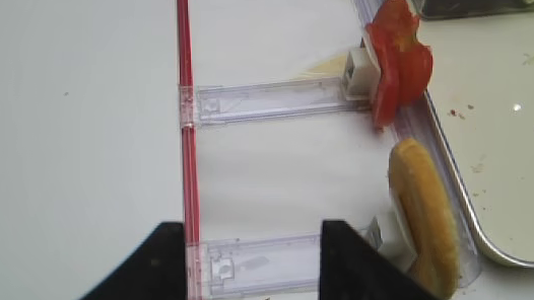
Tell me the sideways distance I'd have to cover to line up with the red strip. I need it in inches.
Should be 1.9 inches to the left.

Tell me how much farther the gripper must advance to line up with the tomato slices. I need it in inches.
10.2 inches along the approach axis.

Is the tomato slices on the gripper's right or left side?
Looks like right.

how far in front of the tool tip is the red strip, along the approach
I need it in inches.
Close to 10.6 inches.

